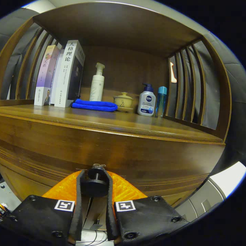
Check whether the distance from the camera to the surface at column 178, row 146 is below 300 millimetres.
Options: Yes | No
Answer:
Yes
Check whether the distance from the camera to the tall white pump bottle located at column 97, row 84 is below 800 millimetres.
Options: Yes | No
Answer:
Yes
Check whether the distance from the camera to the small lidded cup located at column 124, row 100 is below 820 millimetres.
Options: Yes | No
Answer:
Yes
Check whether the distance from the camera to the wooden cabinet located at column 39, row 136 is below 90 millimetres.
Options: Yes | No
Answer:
No
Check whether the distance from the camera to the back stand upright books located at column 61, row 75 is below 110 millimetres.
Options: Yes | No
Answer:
No
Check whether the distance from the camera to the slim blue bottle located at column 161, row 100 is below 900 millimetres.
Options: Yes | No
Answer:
Yes
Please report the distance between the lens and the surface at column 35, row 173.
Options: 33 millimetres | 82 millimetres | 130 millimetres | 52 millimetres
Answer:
130 millimetres
